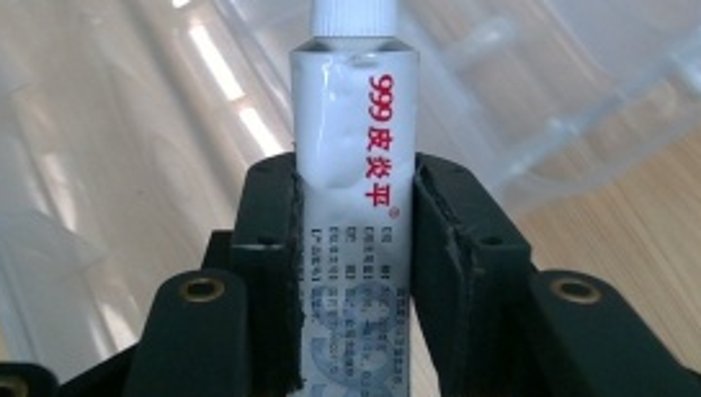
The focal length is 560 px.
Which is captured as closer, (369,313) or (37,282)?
(369,313)

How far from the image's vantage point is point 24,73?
1.051 ft

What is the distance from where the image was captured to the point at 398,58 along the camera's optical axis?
0.09 m

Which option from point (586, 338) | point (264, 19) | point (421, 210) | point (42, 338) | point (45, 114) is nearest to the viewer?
point (586, 338)

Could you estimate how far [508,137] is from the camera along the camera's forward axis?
341 mm

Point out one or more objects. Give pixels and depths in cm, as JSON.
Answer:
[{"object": "white ointment tube", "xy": [354, 166], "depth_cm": 9.1}]

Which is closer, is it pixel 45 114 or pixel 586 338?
pixel 586 338

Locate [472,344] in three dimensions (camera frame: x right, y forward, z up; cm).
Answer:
(1.6, 7.9, -2.0)

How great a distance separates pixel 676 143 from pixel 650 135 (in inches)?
0.63

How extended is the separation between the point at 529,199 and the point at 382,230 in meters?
0.26

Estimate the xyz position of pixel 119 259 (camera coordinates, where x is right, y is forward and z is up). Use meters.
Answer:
(-0.125, 0.296, -0.033)

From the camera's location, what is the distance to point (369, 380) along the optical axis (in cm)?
9.8

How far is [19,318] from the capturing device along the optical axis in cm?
27.9

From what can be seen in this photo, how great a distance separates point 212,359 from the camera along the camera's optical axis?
6.0 cm

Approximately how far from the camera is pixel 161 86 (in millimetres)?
327

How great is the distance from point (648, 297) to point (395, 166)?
28.3cm

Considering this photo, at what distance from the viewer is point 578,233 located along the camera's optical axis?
32.9cm
